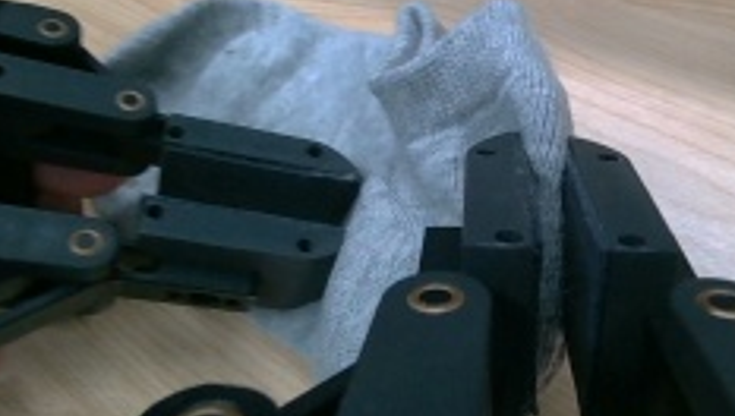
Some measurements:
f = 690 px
How much more depth does the point at (279, 52) have than the point at (433, 329)? [inches]
Answer:
4.9
Which one is closer up, the point at (361, 133) or the point at (184, 92)?
Answer:
point at (361, 133)
Compute the depth of the point at (711, 162) in camera coordinates. [inches]
Answer:
5.4
For this image, determine the depth of the point at (307, 55). [inches]
Answer:
7.5
How far away from the viewer does the point at (405, 313) sit? [inches]
Answer:
2.7
